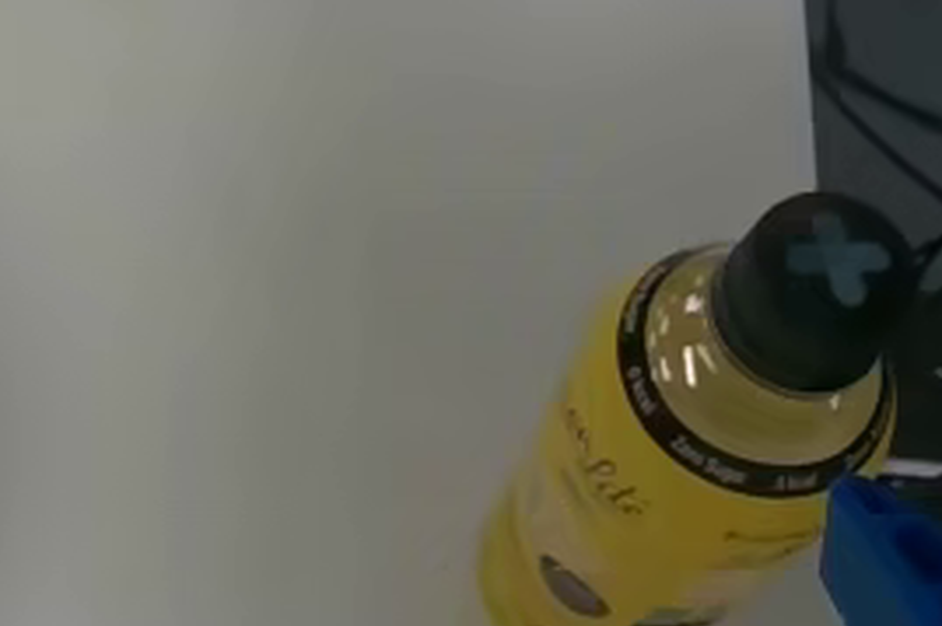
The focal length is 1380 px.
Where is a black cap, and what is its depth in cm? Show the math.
Pixel: (817, 288)
Edge pixels: (744, 365), (887, 222)
Span in the image = √((887 - 744)² + (365 - 222)²) = 202 px
True span ≈ 3.5 cm
Distance = focal length × true span / span in the image = 1380 × 3.5 / 202 = 23.9 cm
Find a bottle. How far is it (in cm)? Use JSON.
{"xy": [702, 428], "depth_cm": 25.8}
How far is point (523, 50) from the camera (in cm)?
51.7
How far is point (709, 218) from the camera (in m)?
0.480
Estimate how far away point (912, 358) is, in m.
1.037
